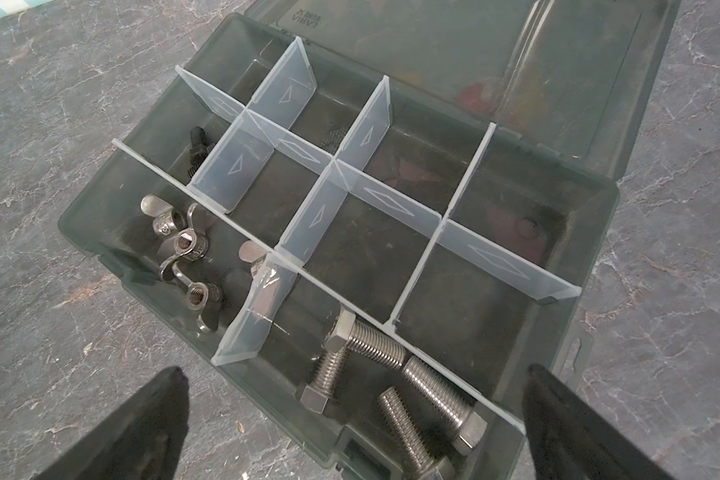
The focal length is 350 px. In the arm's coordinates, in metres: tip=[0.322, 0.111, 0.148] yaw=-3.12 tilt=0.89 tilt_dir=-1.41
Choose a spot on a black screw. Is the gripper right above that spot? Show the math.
Black screw: pixel (196, 148)
Where the gripper would land: (386, 372)
Offset right in the picture ~ -0.143 m
Offset up in the picture ~ 0.151 m
Picture right, in the arm's axes = (cos(yaw), sin(yaw)) = (cos(-3.12), sin(-3.12)) = (-1.000, -0.022)
Picture up, in the arm's axes = (-sin(yaw), cos(yaw)) = (0.022, -1.000)
Move = offset right * picture right + offset up * picture up = -0.143 * (-1.000, -0.022) + 0.151 * (0.022, -1.000) = (0.146, -0.148) m
Goal = tip + move = (0.322, 0.111) + (0.146, -0.148) = (0.468, -0.037) m
Distance to move = sqrt(0.146**2 + (-0.148)**2) = 0.208 m
Lined up (within 0.02 m)? 0.208 >= 0.02, so no
